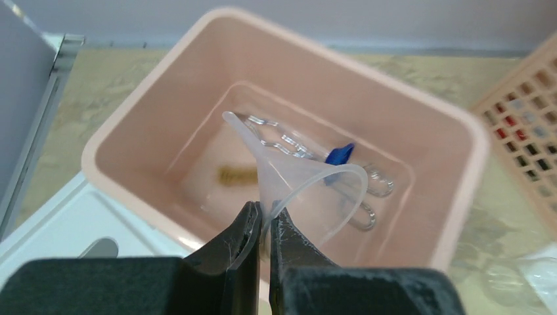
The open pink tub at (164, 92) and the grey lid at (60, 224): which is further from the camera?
the grey lid
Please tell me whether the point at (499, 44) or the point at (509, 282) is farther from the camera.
the point at (499, 44)
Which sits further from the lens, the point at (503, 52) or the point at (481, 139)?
the point at (503, 52)
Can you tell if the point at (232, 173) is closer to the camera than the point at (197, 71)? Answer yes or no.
no
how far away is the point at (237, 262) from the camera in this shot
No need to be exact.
approximately 7 centimetres
